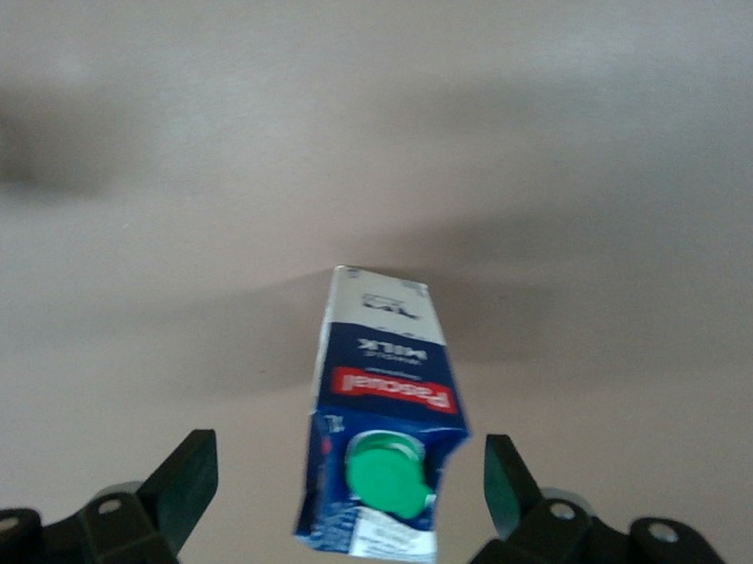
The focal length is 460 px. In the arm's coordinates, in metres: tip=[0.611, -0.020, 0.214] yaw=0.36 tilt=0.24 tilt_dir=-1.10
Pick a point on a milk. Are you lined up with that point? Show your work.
Milk: at (382, 382)
Going straight down, the gripper lands at: (353, 412)
Offset right in the image ≈ 0.013 m
Offset up in the image ≈ 0.000 m
Image right, in the arm's axes = (cos(yaw), sin(yaw)) = (cos(0.36), sin(0.36)) = (0.936, 0.352)
Image up, in the arm's axes = (-sin(yaw), cos(yaw)) = (-0.352, 0.936)
Move = offset right × image right + offset up × image up = 0.013 × (0.936, 0.352) + 0.000 × (-0.352, 0.936) = (0.012, 0.005) m
New position = tip + move = (0.611, -0.020) + (0.012, 0.005) = (0.623, -0.015) m
Distance to move = √(0.012² + 0.005²) = 0.013 m
Lined up (within 0.02 m)? 0.013 < 0.02, so yes
